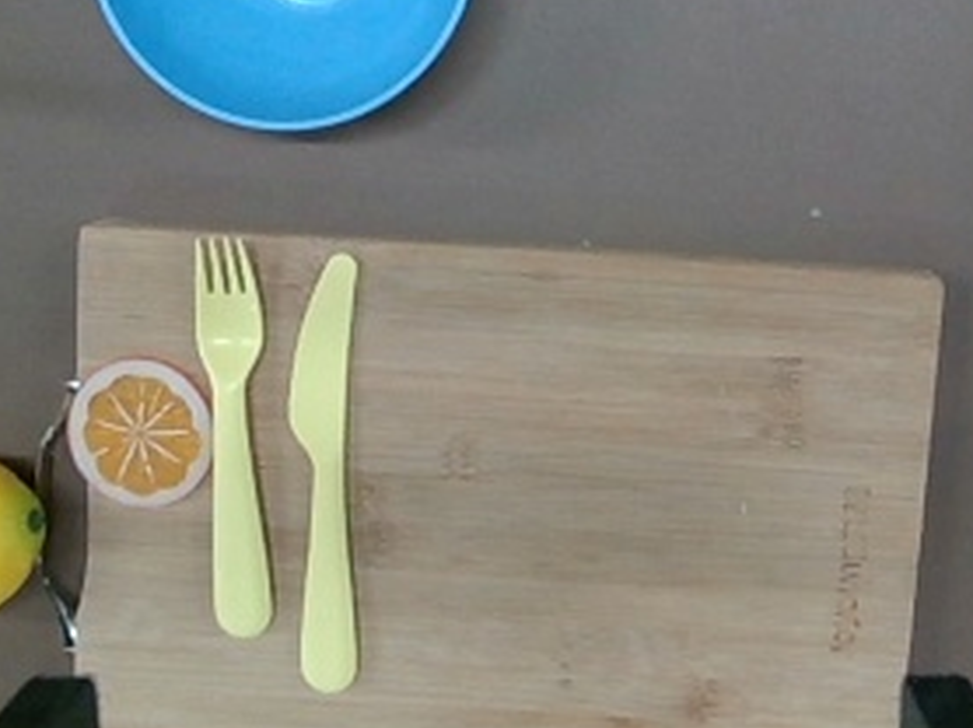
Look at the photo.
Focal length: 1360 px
| the orange at (138,425) breadth | 5.5 centimetres. |
| range the orange at (138,425) to the cutting board at (642,467) | 19.6 centimetres. |
| the cutting board at (642,467) camera range | 52.5 centimetres. |
| depth of the orange at (138,425) | 52.3 centimetres. |
